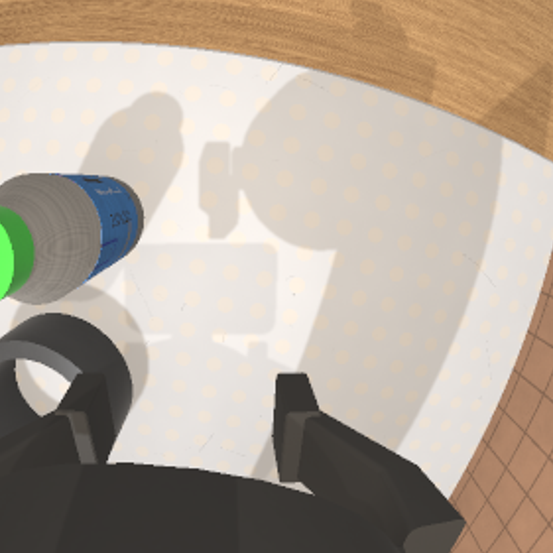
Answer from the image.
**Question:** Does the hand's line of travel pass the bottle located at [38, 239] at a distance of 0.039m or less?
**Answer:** no

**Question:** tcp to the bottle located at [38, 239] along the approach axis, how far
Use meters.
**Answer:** Something like 0.016m.

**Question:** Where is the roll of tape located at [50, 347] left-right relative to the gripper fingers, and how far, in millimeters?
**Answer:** About 79mm left.

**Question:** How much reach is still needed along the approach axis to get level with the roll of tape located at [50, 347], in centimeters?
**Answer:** 7.3cm along the approach axis.

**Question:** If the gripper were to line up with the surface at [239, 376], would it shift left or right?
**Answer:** Confirmed: right.

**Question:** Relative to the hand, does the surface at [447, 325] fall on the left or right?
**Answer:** Right, no doubt.

